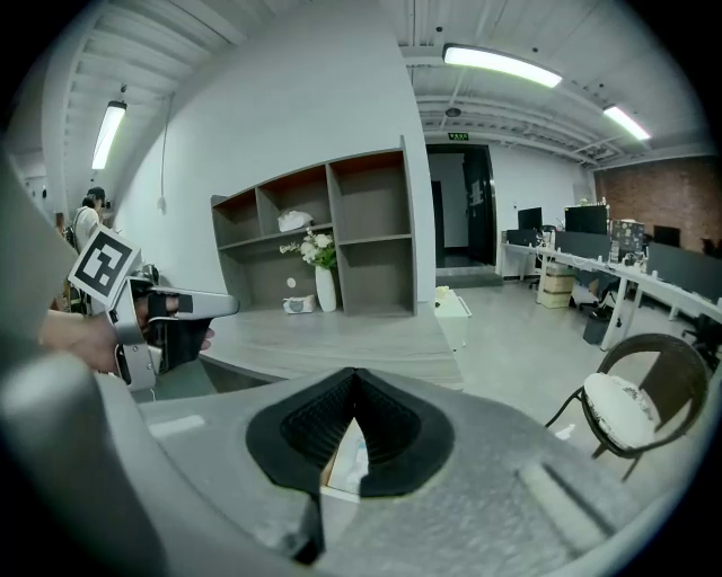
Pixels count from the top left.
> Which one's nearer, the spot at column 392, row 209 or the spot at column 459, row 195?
The spot at column 392, row 209
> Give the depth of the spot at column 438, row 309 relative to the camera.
39.4 inches
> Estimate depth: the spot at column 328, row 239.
22.3 inches
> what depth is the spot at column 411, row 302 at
26.6 inches
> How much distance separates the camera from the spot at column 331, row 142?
22.1 inches
